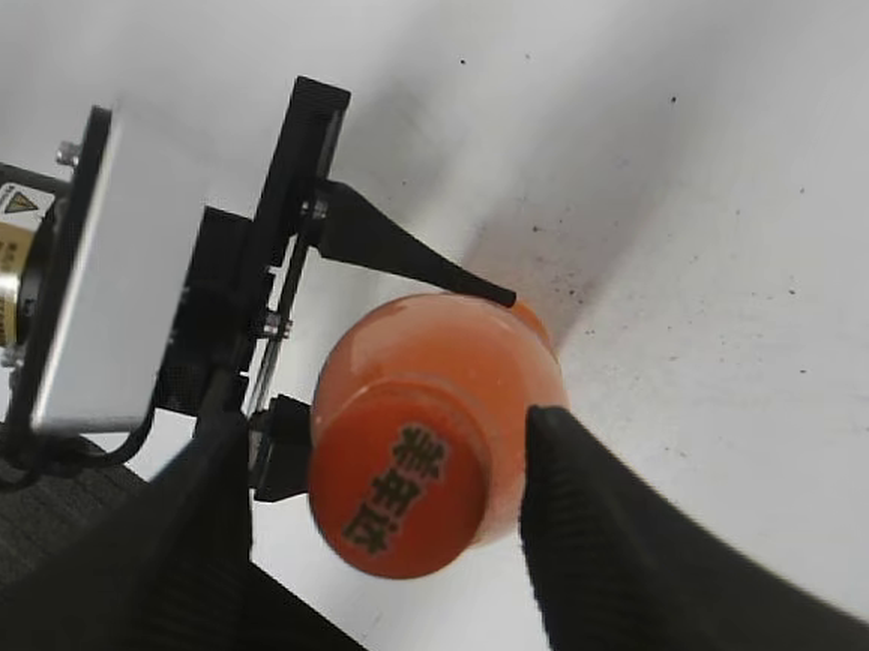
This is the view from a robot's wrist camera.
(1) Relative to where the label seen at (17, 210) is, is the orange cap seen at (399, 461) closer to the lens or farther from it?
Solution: closer
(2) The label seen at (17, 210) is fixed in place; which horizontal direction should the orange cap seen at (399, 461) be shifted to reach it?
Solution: left
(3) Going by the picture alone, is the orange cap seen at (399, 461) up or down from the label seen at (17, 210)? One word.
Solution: down
